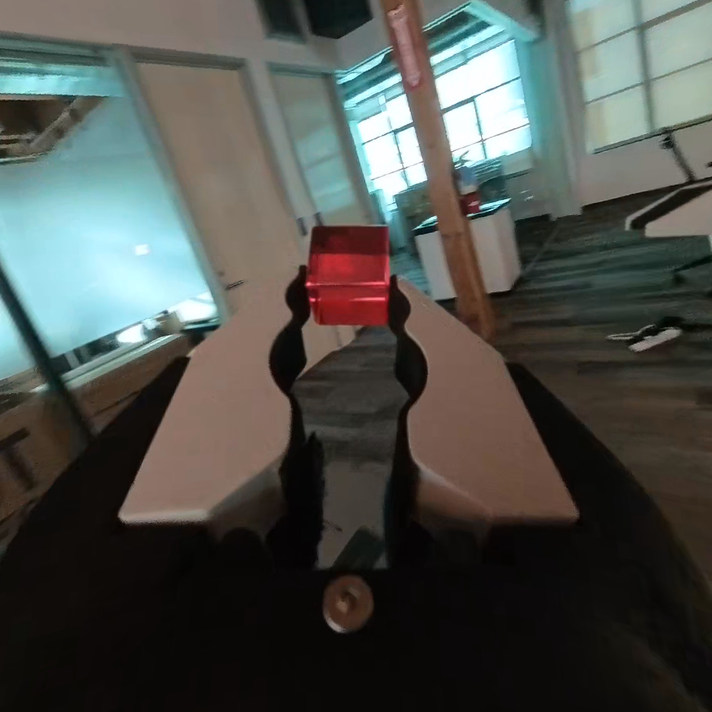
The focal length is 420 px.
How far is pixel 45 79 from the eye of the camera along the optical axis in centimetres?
258.7

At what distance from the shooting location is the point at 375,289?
12.2 cm

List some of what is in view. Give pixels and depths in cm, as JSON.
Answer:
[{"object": "red cube", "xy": [349, 282], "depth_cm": 12.1}, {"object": "white power strip", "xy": [660, 339], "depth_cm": 224.1}]

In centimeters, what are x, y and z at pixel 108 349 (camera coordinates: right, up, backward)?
(-218.1, 9.1, -366.7)

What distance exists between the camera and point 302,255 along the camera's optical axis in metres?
3.479

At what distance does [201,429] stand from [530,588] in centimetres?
5.8

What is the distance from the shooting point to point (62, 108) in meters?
4.260

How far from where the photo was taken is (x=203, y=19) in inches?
104.18

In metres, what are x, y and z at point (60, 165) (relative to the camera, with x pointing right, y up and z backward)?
(-1.534, 1.004, -2.070)

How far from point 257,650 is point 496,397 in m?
0.059

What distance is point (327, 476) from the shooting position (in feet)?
2.099

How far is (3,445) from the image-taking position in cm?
200.1

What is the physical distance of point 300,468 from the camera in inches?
3.09

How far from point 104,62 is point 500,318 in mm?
3114
